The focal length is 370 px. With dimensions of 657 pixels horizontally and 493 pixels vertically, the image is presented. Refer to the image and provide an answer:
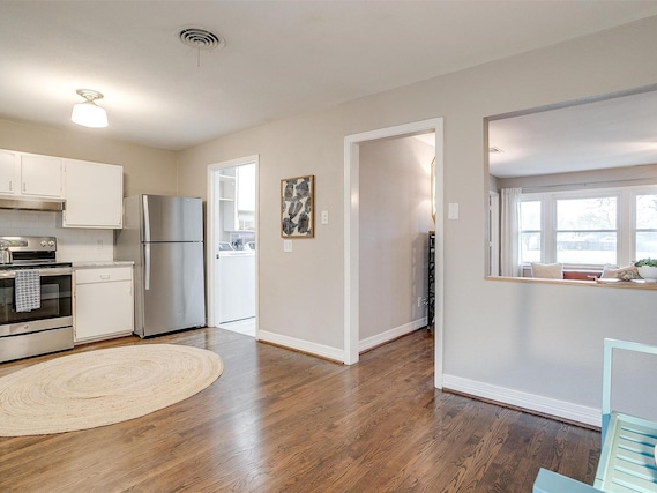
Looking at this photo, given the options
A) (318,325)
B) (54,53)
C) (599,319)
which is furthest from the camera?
(318,325)

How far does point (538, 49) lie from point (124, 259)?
4.70m

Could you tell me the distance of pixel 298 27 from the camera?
221 cm

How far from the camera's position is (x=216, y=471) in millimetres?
1827

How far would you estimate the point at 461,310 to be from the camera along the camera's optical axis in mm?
2696

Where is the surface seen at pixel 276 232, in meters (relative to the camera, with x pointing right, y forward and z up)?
(-0.56, 4.04, 0.15)

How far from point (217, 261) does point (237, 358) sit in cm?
168

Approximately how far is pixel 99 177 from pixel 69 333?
174 cm

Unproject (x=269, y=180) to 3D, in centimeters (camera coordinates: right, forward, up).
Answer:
(-64, 407, 72)

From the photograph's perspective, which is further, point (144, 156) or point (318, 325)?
point (144, 156)

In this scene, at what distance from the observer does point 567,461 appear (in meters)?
1.84

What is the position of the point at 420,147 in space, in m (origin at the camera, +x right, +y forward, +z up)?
(1.19, 4.66, 1.27)

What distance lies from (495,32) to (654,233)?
5588mm

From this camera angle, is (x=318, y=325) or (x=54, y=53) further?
(x=318, y=325)

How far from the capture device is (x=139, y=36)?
2.34 metres

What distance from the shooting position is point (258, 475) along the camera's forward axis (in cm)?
179

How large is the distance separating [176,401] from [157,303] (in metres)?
2.03

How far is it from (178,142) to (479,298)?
4165 mm

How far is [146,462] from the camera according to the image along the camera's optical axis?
1.92 metres

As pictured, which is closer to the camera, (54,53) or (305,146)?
(54,53)

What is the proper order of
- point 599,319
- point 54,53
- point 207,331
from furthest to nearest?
point 207,331 > point 54,53 > point 599,319

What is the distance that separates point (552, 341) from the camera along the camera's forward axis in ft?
7.63

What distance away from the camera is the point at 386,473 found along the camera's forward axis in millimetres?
1783
